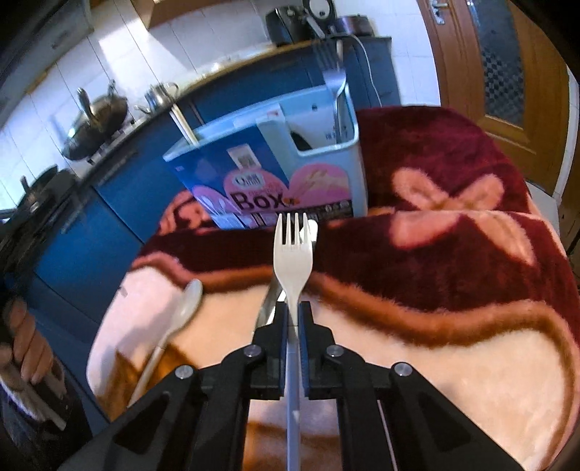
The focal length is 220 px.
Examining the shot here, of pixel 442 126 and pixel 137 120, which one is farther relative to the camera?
pixel 137 120

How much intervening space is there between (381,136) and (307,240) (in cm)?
24.2

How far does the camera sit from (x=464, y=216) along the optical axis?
5.79 inches

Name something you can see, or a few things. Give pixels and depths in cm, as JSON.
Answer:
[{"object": "utensil box", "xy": [272, 174], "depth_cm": 17.1}, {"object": "whole white spoon", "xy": [170, 326], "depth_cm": 18.9}, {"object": "metal fork", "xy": [335, 80], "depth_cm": 14.2}, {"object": "white plastic fork", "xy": [293, 254], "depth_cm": 15.0}]

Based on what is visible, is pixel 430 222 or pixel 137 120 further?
pixel 137 120

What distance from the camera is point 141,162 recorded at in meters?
0.49

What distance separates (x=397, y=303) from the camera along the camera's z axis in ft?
0.44

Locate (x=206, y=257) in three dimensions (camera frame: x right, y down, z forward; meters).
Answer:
(-0.095, 0.007, 0.237)

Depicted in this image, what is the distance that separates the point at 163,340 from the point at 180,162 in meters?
0.17

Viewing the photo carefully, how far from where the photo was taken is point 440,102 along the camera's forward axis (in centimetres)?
87.5

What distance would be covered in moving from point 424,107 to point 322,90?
0.31 metres

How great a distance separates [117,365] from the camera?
0.610 feet

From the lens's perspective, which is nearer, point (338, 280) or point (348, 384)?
point (348, 384)

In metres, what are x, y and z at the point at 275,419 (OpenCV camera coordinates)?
(-0.010, 0.107, 0.112)

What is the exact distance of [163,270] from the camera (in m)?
0.26

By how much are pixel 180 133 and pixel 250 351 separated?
0.67 meters

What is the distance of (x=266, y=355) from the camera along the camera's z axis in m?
0.08

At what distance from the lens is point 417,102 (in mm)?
1020
